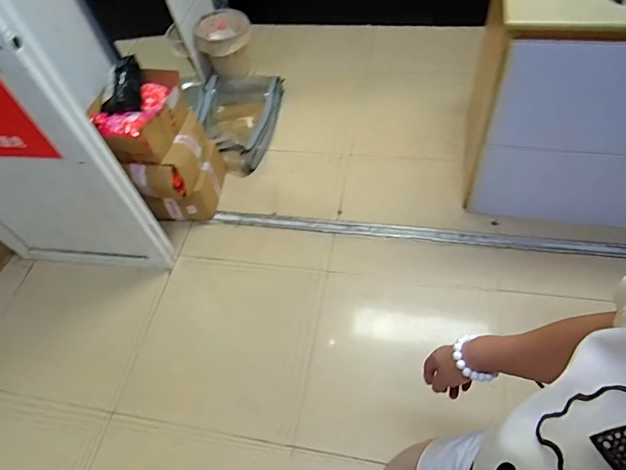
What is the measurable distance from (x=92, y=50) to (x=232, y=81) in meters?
0.967

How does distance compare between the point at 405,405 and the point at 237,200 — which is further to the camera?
the point at 237,200

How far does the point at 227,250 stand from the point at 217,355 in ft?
1.317

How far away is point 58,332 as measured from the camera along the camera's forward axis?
5.483 feet

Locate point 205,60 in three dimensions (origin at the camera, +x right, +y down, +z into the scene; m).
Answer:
(-0.561, -0.916, 2.320)

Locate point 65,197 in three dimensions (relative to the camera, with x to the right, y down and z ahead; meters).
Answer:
(-0.807, -0.122, 1.443)

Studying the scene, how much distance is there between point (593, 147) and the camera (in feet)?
4.797

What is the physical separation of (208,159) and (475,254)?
1192 millimetres

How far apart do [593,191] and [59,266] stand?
2087 mm

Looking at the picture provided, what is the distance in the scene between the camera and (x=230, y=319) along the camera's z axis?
1656 millimetres

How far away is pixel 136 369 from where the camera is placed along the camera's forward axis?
1.568m

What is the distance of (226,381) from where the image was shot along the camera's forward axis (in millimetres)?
1572

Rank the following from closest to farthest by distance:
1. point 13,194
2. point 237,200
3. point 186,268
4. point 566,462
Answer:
point 566,462 → point 13,194 → point 186,268 → point 237,200

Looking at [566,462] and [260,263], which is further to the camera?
[260,263]

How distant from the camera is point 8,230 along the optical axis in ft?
5.556

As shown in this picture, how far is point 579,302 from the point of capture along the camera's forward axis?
1.518m

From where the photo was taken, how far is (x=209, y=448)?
4.399 ft

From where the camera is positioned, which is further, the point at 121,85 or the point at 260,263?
the point at 260,263

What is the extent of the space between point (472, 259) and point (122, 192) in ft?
4.046

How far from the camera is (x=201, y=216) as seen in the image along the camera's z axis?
1797 millimetres

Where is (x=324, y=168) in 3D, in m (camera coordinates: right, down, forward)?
(0.053, -0.303, 2.021)

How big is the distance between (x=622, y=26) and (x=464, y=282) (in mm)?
887

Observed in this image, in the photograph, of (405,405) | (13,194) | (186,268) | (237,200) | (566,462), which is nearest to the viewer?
(566,462)
